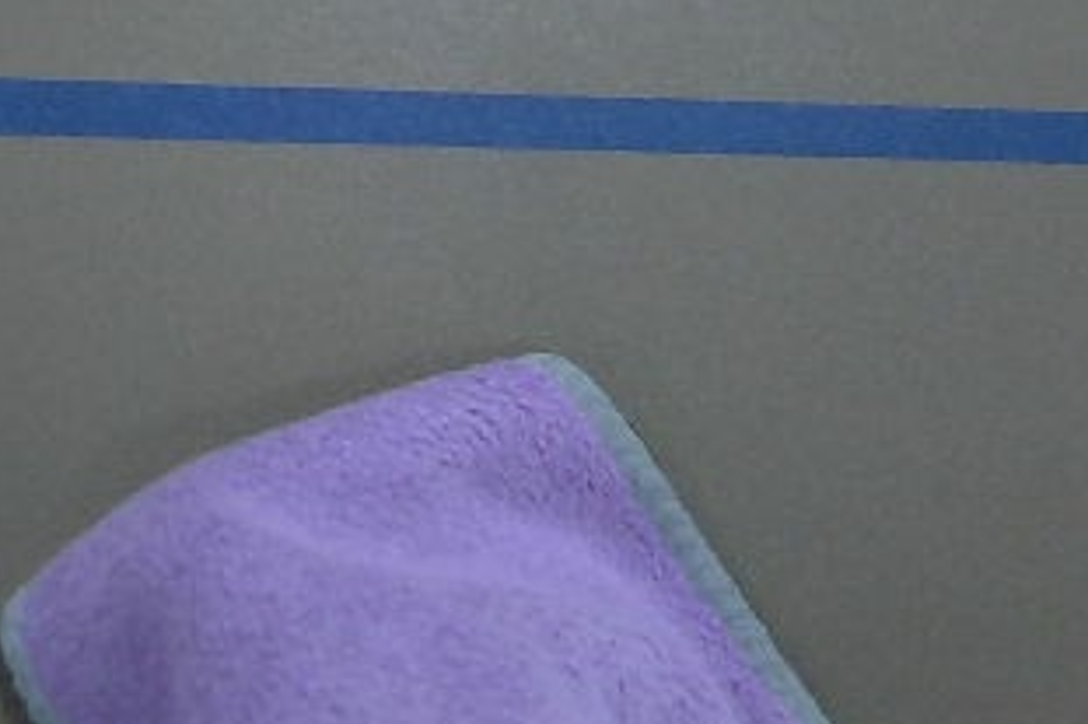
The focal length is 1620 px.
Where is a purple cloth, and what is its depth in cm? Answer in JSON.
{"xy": [404, 659], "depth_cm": 20.9}
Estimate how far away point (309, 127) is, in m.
0.277
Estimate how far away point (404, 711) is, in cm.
20.3
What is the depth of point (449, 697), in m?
0.206
